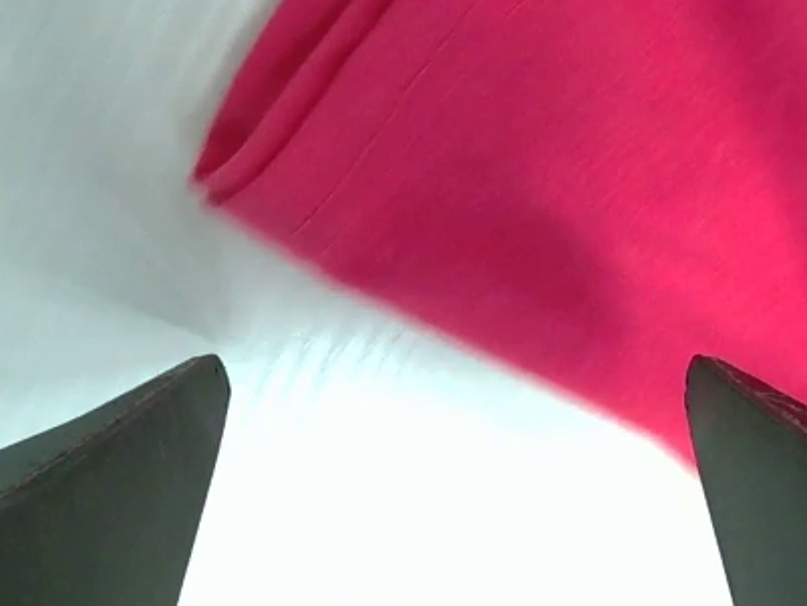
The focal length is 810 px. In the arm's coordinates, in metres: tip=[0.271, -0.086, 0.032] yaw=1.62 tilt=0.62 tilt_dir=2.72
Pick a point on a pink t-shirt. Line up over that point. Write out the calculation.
Pink t-shirt: at (719, 91)
Where the gripper would land: (407, 330)
Gap right in the picture ≈ 0.069 m
Gap up in the picture ≈ 0.048 m
Picture right, in the arm's axes = (cos(yaw), sin(yaw)) = (cos(1.62), sin(1.62)) = (-0.049, 0.999)
Picture up, in the arm's axes = (-sin(yaw), cos(yaw)) = (-0.999, -0.049)
Move = gap right × picture right + gap up × picture up = 0.069 × (-0.049, 0.999) + 0.048 × (-0.999, -0.049) = (-0.051, 0.067) m
New position = tip + move = (0.271, -0.086) + (-0.051, 0.067) = (0.220, -0.019) m
Distance to move = √((-0.051)² + 0.067²) = 0.084 m
Already lined up (within 0.02 m)? 0.084 ≥ 0.02, so no
